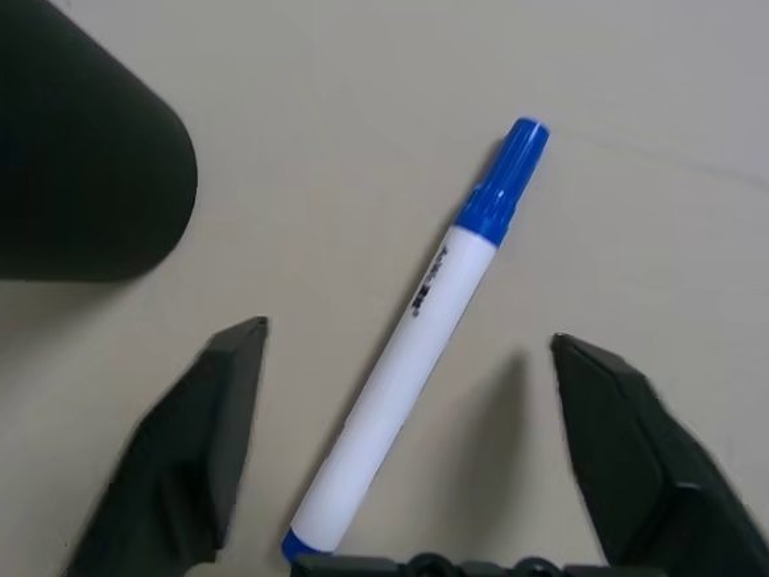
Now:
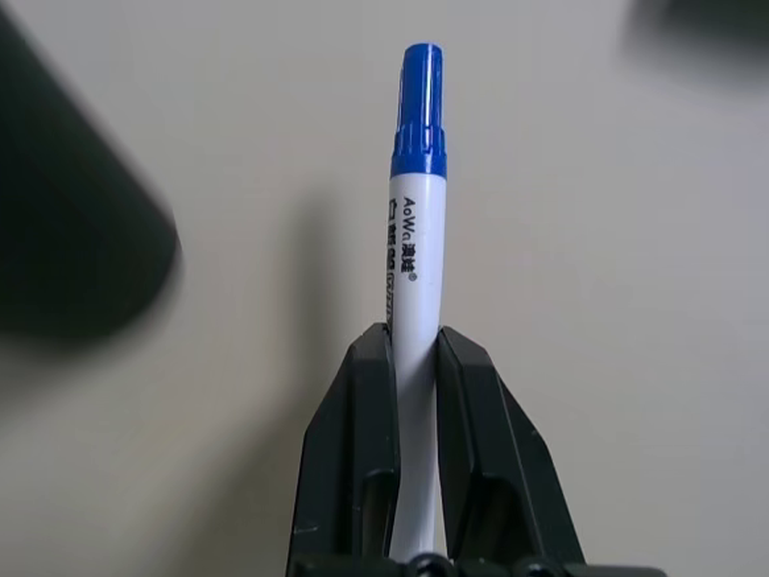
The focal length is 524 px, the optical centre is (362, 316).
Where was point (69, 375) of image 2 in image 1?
[106, 306]
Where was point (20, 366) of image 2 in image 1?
[60, 299]
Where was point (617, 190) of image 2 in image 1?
[715, 45]
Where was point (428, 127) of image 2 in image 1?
moved
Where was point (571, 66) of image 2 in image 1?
out of view
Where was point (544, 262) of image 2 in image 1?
[611, 148]
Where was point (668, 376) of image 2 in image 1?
[767, 280]
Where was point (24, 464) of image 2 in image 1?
[77, 392]
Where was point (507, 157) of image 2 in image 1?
[566, 17]
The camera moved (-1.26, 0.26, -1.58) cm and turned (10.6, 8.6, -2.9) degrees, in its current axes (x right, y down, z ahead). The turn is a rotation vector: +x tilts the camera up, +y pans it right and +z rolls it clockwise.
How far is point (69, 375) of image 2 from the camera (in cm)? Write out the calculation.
In image 1: (106, 306)
Lens distortion: small
Without the rotation = (106, 306) rotated by (-10.6, -8.6, 2.9) degrees = (-6, 391)
Disparity in x = -6 - 69 = -75 px
Pixels from centre = -6 - 362 = -368 px
Depth = (focal length * move right - pixels from centre * move ahead) / disparity = (524 * (-1.26) - (-368) * (-1.58)) / (-75) = (-660.24 - 581.44) / (-75) = -1241.68 / (-75) = 16.6 cm
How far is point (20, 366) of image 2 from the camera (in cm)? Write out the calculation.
In image 1: (60, 299)
Lens distortion: small
Without the rotation = (60, 299) rotated by (-10.6, -8.6, 2.9) degrees = (-60, 381)
Disparity in x = -60 - 20 = -80 px
Pixels from centre = -60 - 362 = -422 px
Depth = (focal length * move right - pixels from centre * move ahead) / disparity = (524 * (-1.26) - (-422) * (-1.58)) / (-80) = (-660.24 - 666.76) / (-80) = -1327 / (-80) = 16.6 cm
